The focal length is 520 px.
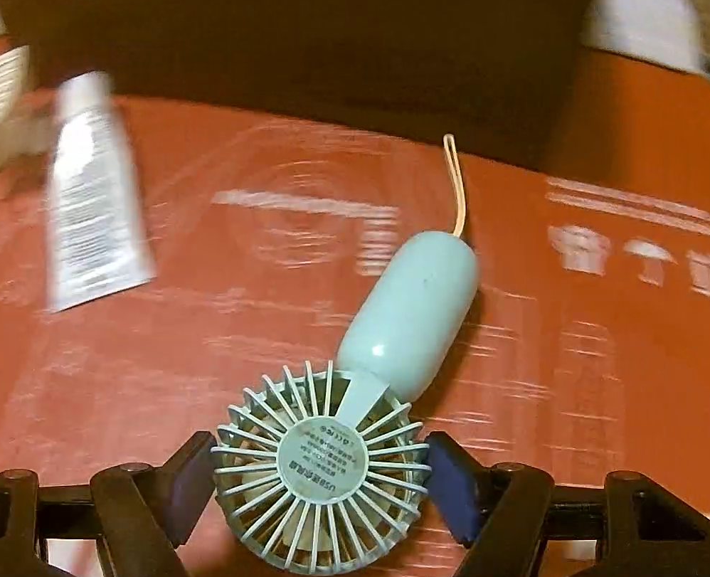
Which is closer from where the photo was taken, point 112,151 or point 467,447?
point 467,447

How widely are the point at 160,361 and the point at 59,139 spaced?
14.1 centimetres

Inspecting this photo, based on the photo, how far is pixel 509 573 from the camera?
6.1cm

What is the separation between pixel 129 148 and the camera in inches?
10.08

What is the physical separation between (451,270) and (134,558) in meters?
0.118

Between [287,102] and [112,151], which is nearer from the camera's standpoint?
[112,151]

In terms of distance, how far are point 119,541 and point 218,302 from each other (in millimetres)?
146

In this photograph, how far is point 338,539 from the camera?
11.5 centimetres

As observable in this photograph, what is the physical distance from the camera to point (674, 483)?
6.51 inches

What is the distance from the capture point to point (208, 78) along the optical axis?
0.257m

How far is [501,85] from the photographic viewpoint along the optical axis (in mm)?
209

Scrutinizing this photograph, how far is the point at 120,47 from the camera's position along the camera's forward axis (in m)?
0.249

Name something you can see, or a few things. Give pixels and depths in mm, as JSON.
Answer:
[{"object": "mint hand fan", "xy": [322, 477], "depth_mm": 117}, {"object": "brown box", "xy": [293, 14], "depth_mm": 212}]

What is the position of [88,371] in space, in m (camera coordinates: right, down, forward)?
(-0.105, 0.032, 0.189)

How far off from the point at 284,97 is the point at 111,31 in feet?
0.344

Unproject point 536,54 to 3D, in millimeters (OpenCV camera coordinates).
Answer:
(73, -94, 190)

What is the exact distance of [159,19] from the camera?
230 mm

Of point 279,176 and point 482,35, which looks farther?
point 279,176
